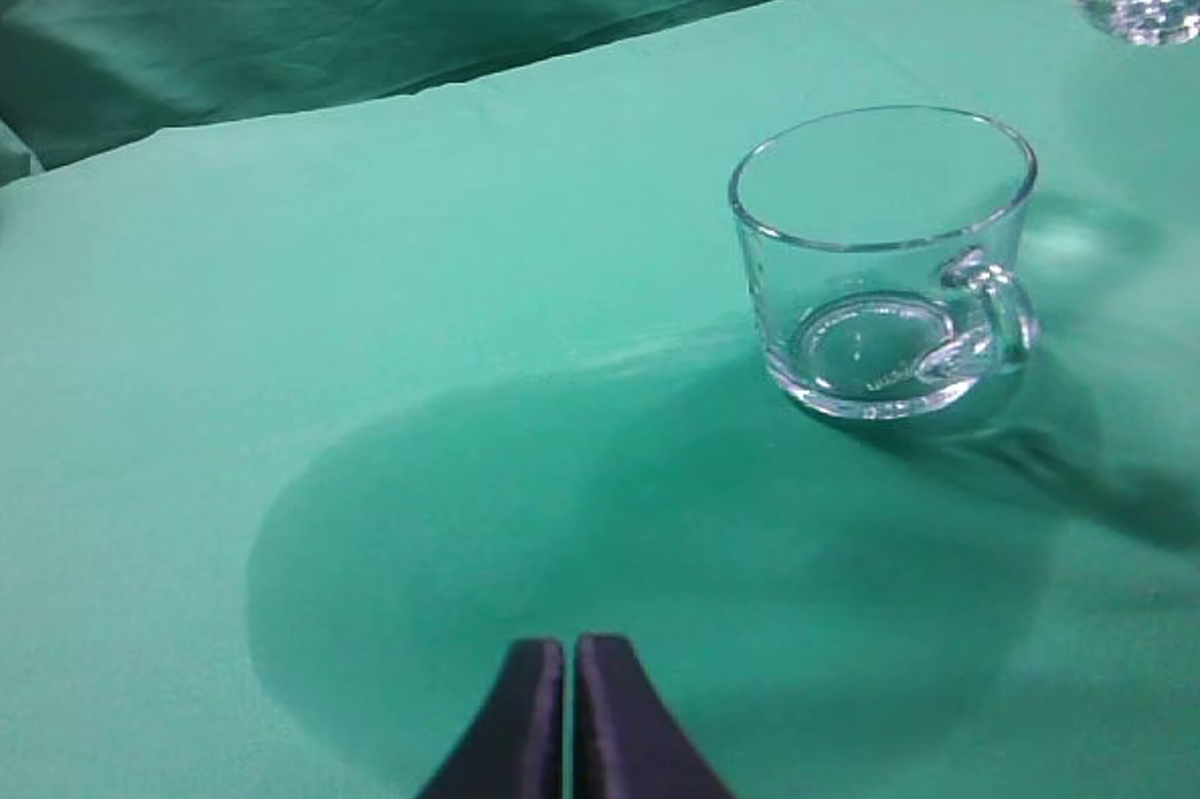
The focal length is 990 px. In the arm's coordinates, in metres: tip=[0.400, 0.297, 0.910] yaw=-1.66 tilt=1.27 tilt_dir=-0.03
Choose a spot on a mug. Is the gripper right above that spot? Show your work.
Mug: at (881, 259)
Going straight down, the gripper lands: below the image
Gap right in the image ≈ 0.082 m
Gap up in the image ≈ 0.190 m
Image right, in the arm's axes = (cos(yaw), sin(yaw)) = (cos(-1.66), sin(-1.66)) = (-0.089, -0.996)
Image up, in the arm's axes = (-sin(yaw), cos(yaw)) = (0.996, -0.089)
Move = gap right · image right + gap up · image up = 0.082 · (-0.089, -0.996) + 0.190 · (0.996, -0.089) = (0.182, -0.099) m
Target = tip + move = (0.400, 0.297) + (0.182, -0.099) = (0.582, 0.198) m
Length of the move = √(0.182² + (-0.099)²) = 0.207 m
Lined up (within 0.02 m)? 0.207 ≥ 0.02, so no
